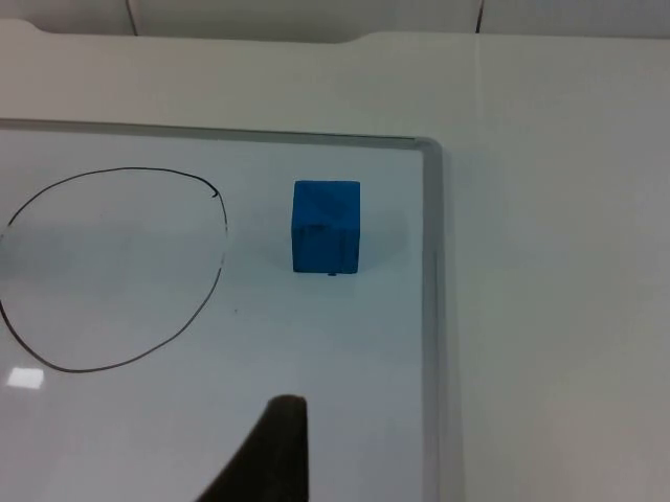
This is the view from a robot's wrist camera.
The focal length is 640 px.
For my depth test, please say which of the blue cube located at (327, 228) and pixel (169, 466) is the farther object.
the blue cube located at (327, 228)

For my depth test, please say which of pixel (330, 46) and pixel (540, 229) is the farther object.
pixel (330, 46)

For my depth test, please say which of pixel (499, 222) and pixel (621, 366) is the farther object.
pixel (499, 222)

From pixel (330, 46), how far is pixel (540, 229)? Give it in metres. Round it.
roughly 0.33 m

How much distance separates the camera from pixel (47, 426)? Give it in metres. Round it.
roughly 0.41 m

